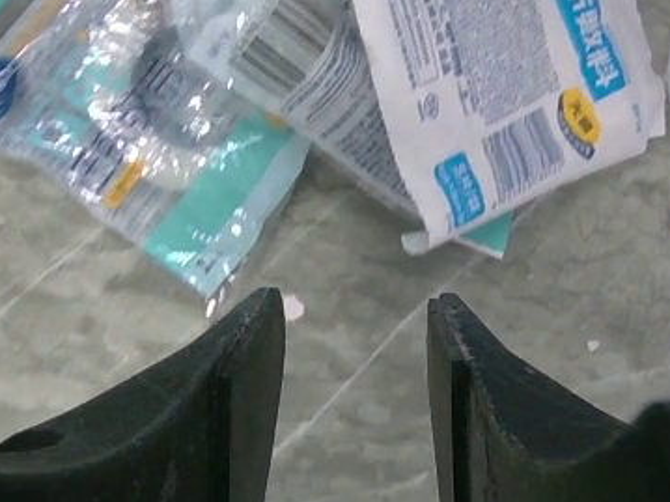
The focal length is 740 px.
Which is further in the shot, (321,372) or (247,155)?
(321,372)

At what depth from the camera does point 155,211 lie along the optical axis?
0.177 m

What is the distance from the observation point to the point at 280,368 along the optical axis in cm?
15.6

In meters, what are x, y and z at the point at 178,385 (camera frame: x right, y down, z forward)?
(-0.020, 0.017, 0.097)

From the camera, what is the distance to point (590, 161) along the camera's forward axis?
7.50 inches

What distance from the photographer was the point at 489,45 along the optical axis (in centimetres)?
16.7

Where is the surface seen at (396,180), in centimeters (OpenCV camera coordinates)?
(1.5, -1.8, 18.0)

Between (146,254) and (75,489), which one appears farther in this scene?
(146,254)

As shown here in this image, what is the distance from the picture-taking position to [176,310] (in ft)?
0.628

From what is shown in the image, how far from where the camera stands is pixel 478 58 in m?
0.164

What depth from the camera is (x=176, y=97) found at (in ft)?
0.562

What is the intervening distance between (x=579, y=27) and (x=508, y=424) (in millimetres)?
141

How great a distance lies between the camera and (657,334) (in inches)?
9.19

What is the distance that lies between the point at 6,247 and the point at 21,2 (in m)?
0.057

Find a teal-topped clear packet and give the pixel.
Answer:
[92,56]

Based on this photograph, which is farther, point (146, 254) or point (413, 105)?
point (146, 254)

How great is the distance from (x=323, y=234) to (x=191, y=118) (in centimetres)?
4.8

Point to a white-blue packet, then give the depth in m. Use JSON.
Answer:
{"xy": [491, 38], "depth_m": 0.167}

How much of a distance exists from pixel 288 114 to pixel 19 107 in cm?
6.0
